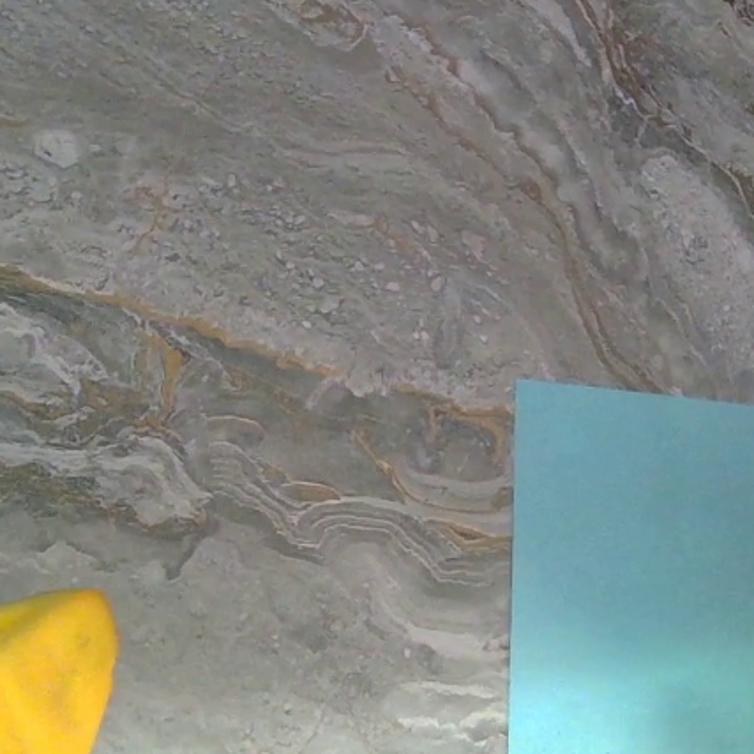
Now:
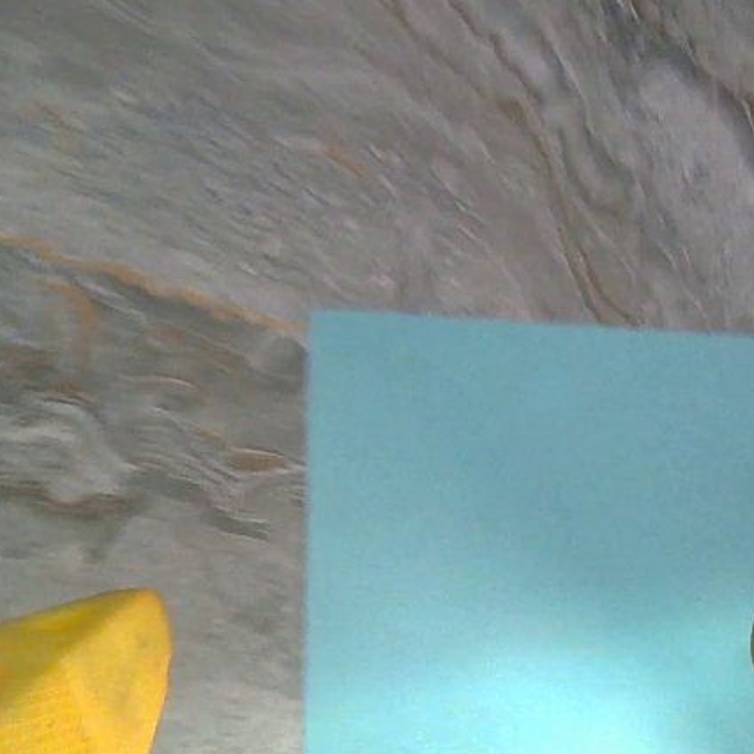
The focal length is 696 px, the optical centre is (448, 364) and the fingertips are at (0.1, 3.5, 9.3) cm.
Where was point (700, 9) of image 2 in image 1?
[692, 102]
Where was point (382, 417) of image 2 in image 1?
[420, 456]
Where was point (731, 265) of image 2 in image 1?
[731, 324]
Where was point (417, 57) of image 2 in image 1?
[449, 146]
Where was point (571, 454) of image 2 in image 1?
[592, 495]
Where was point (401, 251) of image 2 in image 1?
[437, 310]
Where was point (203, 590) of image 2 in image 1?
[264, 607]
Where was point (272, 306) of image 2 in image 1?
[328, 357]
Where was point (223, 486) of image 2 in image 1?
[283, 514]
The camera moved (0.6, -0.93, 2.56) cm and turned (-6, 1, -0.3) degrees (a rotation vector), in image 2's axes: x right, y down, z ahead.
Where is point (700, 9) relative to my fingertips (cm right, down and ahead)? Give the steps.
Match in image 1: (692, 102)
Lens distortion: small
Without the rotation = (692, 102) rotated by (6, -1, 0.3) degrees = (691, 18)
Disparity in x = 691 - 700 = -9 px, too small to triangulate
Depth ~ 26.3 cm
Right of the camera ~ 9.6 cm
Down from the camera ~ -13.6 cm
Offset = (right, down, depth) - fingertips = (9.6, -13.6, 26.3) - (0.1, 3.5, 9.3) = (9.5, -17.1, 17.0) cm
Between the fingers? no
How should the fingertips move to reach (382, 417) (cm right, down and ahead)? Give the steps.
Match in image 1: (420, 456)
Lens distortion: small
Without the rotation = (420, 456) rotated by (6, -1, 0.3) degrees = (408, 382)
Disparity in y = 382 - 417 = -35 px
Pixels from centre = 382 - 364 = 18 px
Depth = (focal length * move down - pixels from centre * move ahead) / disparity = (696 * (-0.93) - 18 * 2.56) / (-35) = (-647.28 - 46.08) / (-35) = -693.36 / (-35) = 19.8 cm
Right of the camera = (x - centre x) * depth / focal length = (382 - 448) * 19.8 / 696 = -1.9 cm
Down from the camera = (y - centre y) * depth / focal length = (417 - 364) * 19.8 / 696 = 1.5 cm
Offset = (right, down, depth) - fingertips = (-1.9, 1.5, 19.8) - (0.1, 3.5, 9.3) = (-2.0, -2.0, 10.5) cm
Between the fingers? no
